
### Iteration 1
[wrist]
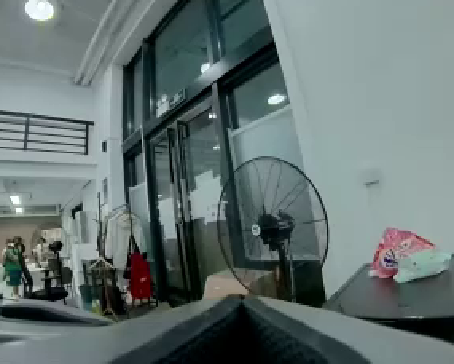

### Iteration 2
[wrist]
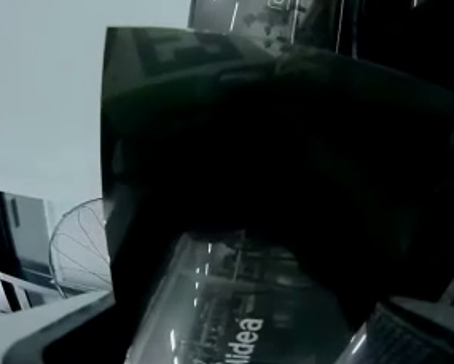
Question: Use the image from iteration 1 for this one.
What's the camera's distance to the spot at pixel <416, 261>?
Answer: About 57 centimetres

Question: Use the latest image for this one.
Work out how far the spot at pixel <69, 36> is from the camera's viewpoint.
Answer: About 88 centimetres

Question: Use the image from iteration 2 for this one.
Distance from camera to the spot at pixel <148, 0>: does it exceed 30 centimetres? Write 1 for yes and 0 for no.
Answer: 1

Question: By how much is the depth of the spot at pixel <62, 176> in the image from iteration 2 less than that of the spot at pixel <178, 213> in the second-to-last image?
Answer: 179 centimetres

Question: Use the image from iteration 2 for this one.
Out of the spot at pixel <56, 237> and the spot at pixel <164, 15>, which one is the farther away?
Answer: The spot at pixel <56, 237>

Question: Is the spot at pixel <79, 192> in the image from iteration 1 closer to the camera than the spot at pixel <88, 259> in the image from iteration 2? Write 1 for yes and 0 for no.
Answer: 0

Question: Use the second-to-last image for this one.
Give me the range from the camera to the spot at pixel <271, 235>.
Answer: About 127 centimetres

